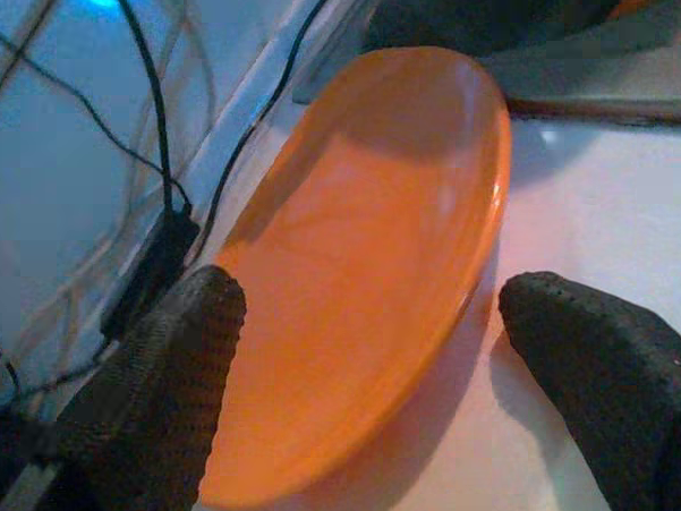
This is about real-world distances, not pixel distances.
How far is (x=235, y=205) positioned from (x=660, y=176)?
0.332 m

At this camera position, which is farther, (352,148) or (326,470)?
(352,148)

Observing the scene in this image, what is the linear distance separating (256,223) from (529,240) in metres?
0.197

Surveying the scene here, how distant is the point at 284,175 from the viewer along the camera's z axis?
291 millimetres

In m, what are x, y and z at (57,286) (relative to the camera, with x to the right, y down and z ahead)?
(-0.283, 0.031, 0.461)

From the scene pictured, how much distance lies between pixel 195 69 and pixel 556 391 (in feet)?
1.489

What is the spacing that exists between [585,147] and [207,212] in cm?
37.4

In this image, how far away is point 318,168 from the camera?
0.845ft

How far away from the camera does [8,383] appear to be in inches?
18.53

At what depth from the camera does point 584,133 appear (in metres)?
0.136

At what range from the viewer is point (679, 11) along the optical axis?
5.24 inches

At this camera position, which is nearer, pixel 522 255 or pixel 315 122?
pixel 522 255

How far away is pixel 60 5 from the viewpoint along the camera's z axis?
386mm

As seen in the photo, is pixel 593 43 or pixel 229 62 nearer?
pixel 593 43

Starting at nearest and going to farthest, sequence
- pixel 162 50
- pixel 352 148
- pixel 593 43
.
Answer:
pixel 593 43 → pixel 352 148 → pixel 162 50

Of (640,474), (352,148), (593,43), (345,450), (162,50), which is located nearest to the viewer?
(640,474)

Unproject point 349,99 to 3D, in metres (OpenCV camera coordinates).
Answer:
(0.005, -0.087, 0.256)

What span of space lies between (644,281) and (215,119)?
438 mm

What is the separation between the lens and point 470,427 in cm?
11.1

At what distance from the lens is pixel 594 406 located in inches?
2.90

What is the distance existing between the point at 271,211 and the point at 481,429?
203 mm

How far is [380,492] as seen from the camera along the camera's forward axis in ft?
0.396

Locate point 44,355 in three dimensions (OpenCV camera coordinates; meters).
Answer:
(-0.305, 0.103, 0.476)
